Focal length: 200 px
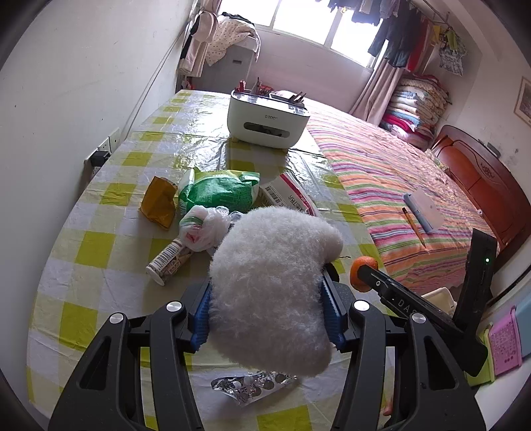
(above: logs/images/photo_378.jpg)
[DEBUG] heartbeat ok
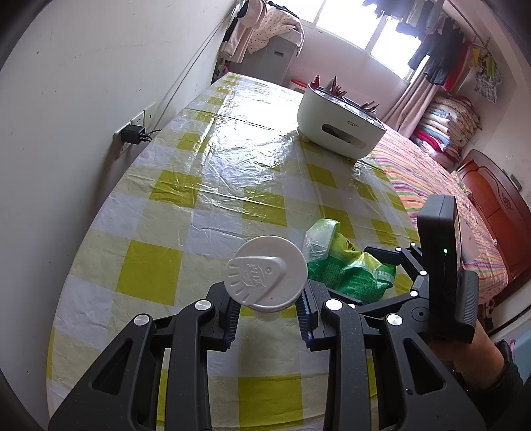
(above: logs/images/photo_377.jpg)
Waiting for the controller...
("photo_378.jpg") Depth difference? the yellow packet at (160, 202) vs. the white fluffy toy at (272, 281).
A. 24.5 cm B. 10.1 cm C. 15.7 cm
C
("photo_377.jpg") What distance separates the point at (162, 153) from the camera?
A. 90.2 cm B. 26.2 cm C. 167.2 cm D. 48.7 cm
B
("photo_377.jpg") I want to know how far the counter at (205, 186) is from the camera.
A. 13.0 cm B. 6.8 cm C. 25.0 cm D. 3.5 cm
C
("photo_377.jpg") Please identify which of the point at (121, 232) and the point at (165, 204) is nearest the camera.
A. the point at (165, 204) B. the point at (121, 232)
B
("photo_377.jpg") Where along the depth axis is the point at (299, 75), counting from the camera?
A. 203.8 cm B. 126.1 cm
A
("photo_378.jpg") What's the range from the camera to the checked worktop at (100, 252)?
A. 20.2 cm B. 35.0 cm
A
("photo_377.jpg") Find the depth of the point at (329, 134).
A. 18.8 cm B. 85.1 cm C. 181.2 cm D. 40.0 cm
D
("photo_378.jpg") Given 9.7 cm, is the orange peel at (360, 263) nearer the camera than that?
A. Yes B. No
B
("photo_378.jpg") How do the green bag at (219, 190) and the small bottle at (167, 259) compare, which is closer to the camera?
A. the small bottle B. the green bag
A
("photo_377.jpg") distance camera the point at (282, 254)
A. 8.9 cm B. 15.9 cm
A
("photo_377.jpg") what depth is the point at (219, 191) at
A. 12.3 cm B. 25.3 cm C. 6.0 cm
B
